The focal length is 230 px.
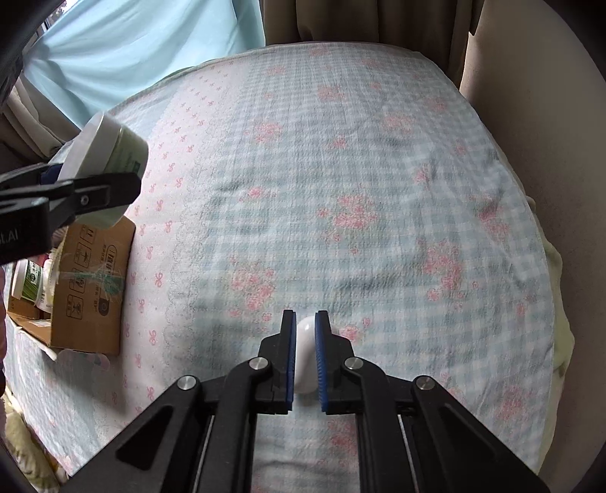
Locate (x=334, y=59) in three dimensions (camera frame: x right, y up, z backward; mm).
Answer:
(61, 396, -340)

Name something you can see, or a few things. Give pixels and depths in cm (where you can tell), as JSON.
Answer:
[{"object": "jar", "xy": [110, 152]}, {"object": "small white earbud case", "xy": [305, 360], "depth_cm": 15.3}, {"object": "cardboard box", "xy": [91, 288]}]

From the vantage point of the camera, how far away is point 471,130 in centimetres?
23.7

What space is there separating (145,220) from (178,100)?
0.30 metres

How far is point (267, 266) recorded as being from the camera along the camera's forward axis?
8.09 inches

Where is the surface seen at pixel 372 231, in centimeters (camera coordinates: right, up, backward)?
(6.2, 2.4, -20.4)

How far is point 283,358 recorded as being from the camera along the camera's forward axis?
8.6cm

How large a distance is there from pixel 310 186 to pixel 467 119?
0.28 metres

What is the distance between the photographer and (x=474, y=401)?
13.5 centimetres

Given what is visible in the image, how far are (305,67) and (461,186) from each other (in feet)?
1.17

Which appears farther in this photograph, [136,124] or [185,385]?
[136,124]

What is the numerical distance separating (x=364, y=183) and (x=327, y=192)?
40 mm

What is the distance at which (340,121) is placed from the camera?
0.26 meters

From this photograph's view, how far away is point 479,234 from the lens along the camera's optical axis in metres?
0.19

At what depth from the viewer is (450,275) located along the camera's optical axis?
18.0 cm

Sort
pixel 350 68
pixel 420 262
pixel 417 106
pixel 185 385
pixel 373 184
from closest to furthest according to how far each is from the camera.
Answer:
pixel 185 385
pixel 420 262
pixel 373 184
pixel 417 106
pixel 350 68

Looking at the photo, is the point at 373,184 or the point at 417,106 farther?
the point at 417,106

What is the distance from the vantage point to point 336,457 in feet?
0.45
